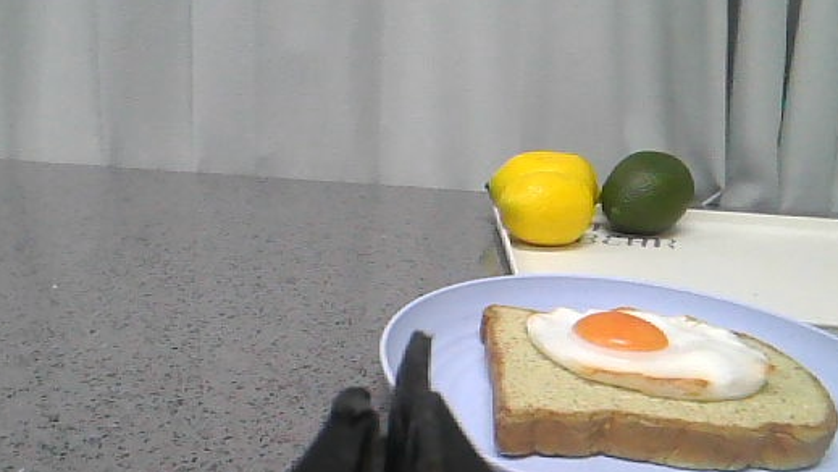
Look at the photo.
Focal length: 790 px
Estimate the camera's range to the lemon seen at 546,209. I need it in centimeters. About 57.6 centimeters from the camera.
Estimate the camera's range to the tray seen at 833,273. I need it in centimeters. About 57.5 centimeters from the camera.
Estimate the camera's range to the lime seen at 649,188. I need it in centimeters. About 62.0 centimeters from the camera.
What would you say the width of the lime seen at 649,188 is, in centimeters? About 7.1 centimeters.
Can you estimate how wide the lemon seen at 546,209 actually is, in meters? I'd say 0.069 meters.
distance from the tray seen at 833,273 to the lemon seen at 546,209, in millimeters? About 211 millimeters apart.
